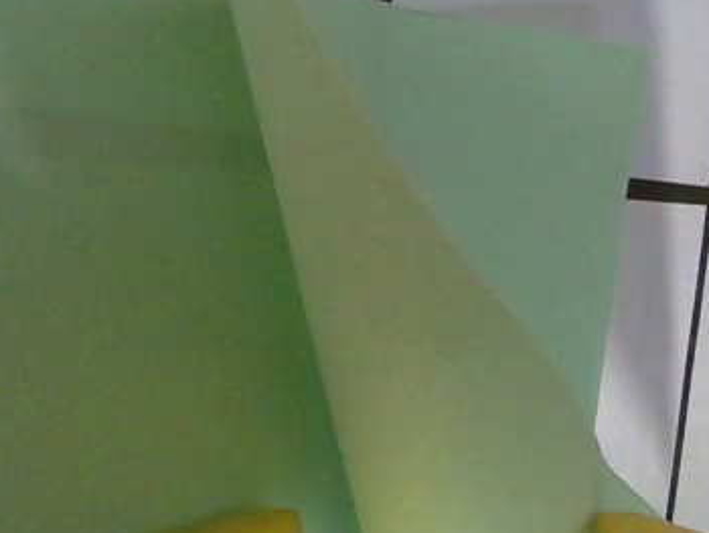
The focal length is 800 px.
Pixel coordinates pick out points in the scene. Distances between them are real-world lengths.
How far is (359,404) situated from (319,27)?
0.139 ft

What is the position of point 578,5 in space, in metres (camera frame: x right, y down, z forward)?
(0.035, -0.041, 0.123)

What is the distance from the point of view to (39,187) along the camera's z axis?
2.92 inches

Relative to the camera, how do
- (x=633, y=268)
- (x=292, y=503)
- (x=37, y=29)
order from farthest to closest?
(x=633, y=268)
(x=292, y=503)
(x=37, y=29)

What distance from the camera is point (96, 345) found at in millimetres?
80

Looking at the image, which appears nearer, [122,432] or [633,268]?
[122,432]

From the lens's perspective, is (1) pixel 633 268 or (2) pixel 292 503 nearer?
(2) pixel 292 503

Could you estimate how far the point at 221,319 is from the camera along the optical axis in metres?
0.089

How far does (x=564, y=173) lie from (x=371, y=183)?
59 mm

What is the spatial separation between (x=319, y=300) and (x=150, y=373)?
0.019 meters

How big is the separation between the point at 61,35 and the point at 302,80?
2.1 cm

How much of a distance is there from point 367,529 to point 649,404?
3.54 inches

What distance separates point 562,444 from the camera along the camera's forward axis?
87mm

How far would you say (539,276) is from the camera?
0.418 feet

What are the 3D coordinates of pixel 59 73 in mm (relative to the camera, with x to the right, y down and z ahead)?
(-26, -17, 74)

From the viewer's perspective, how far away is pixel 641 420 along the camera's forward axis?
6.23 inches

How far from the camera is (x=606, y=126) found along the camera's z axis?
134 mm

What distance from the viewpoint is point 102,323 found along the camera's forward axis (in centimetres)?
8.0

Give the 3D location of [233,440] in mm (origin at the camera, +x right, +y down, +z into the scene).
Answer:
(-13, 20, 92)

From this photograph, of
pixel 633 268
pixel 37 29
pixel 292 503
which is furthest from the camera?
pixel 633 268

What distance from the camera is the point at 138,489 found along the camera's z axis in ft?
0.280
